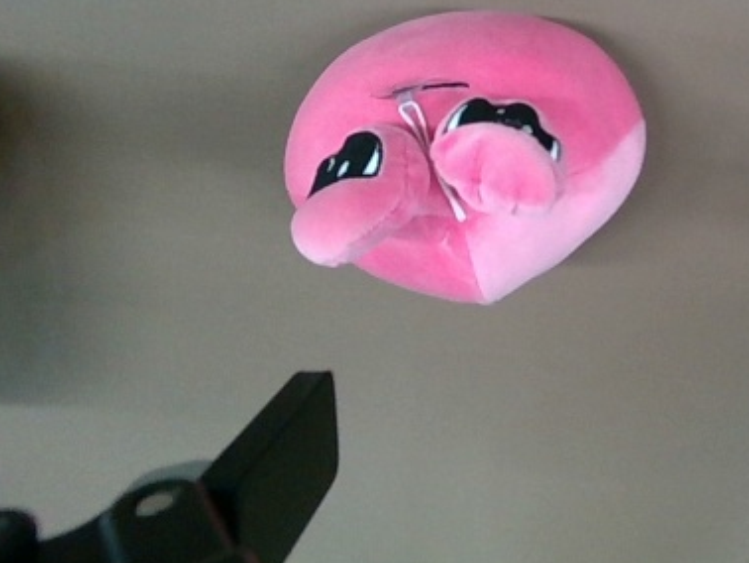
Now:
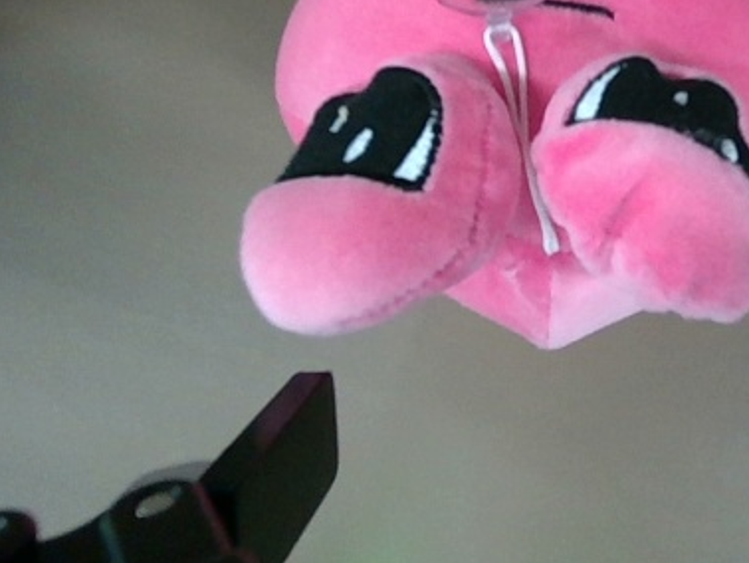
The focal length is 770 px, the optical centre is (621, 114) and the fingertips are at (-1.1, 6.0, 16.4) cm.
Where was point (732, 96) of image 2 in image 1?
[533, 108]
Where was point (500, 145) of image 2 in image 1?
[413, 153]
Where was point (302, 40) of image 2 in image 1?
[299, 146]
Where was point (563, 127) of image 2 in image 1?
[442, 135]
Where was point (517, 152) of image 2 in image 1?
[424, 156]
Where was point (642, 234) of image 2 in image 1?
[487, 173]
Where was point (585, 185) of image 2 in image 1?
[456, 158]
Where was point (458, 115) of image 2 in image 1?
[390, 143]
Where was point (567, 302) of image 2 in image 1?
[480, 250]
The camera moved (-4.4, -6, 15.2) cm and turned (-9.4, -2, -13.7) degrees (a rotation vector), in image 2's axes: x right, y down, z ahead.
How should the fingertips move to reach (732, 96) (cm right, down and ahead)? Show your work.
Same point in image 1: (533, 108)
Lens distortion: small
With the camera's turn undone = (533, 108) rotated by (9.4, 2, 13.7) degrees = (578, -36)
Shift in x = 578 - 732 = -154 px
Pixels from centre = 578 - 621 = -43 px
Depth = (focal length * move right - pixels from centre * move ahead) / shift = (770 * (-4.4) - (-43) * 15.2) / (-154) = (-3388 - (-653.6)) / (-154) = -2734.4 / (-154) = 17.8 cm
Right of the camera = (x - centre x) * depth / focal length = (732 - 621) * 17.8 / 770 = 2.6 cm
Down from the camera = (y - centre y) * depth / focal length = (96 - 114) * 17.8 / 770 = -0.4 cm
From the fingertips = (right, down, depth) - fingertips = (2.6, -0.4, 17.8) - (-1.1, 6.0, 16.4) = (3.7, -6.4, 1.4) cm
Between the fingers? no
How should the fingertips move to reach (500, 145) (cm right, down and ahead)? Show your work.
Same point in image 1: (413, 153)
Lens distortion: small
With the camera's turn undone = (413, 153) rotated by (9.4, 2, 13.7) degrees = (451, -20)
Shift in y = -20 - 145 = -165 px
Pixels from centre = -20 - 114 = -134 px
Depth = (focal length * move down - pixels from centre * move ahead) / shift = (770 * (-6) - (-134) * 15.2) / (-165) = (-4620 - (-2036.8)) / (-165) = -2583.2 / (-165) = 15.7 cm
Right of the camera = (x - centre x) * depth / focal length = (500 - 621) * 15.7 / 770 = -2.5 cm
Down from the camera = (y - centre y) * depth / focal length = (145 - 114) * 15.7 / 770 = 0.6 cm
From the fingertips = (right, down, depth) - fingertips = (-2.5, 0.6, 15.7) - (-1.1, 6.0, 16.4) = (-1.4, -5.4, -0.7) cm
Between the fingers? no
